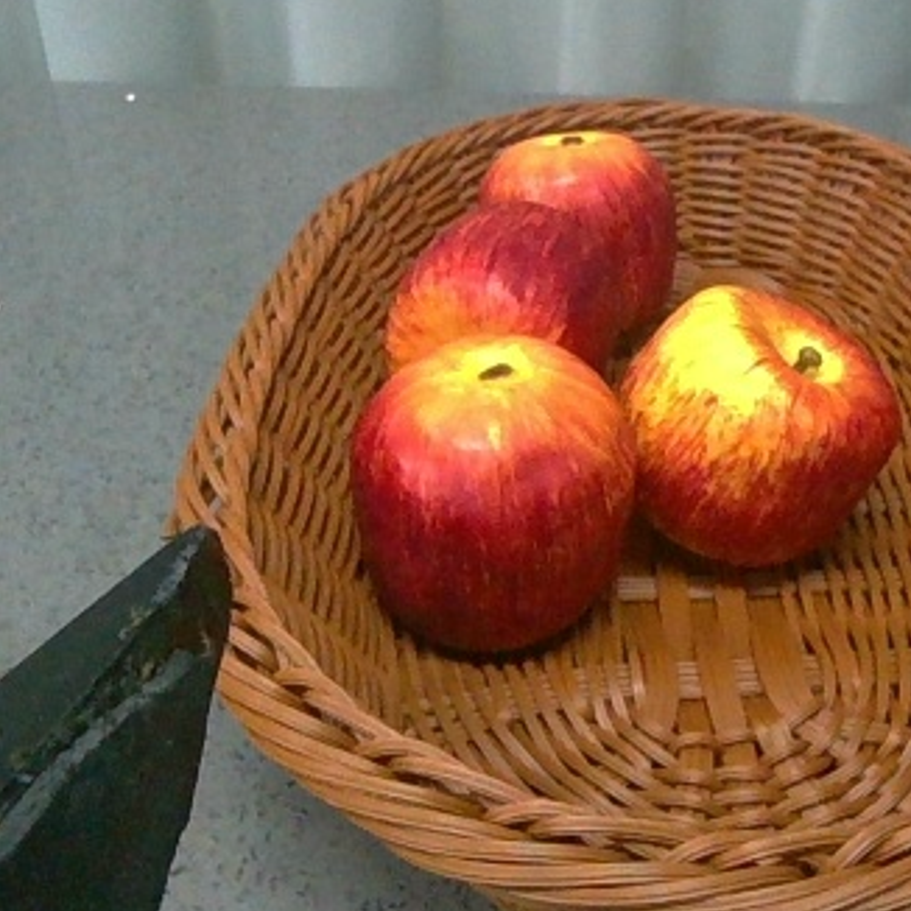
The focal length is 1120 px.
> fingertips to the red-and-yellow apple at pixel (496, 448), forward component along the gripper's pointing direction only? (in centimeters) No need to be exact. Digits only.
11
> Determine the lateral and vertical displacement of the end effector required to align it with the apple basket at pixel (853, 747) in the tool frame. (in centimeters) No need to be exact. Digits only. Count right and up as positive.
[5, -13]
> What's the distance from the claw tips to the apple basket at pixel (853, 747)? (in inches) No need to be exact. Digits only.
7
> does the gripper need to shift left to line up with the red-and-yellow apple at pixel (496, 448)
yes
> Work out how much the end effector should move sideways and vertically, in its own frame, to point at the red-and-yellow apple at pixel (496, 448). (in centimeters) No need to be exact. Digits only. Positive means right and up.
[-3, -7]
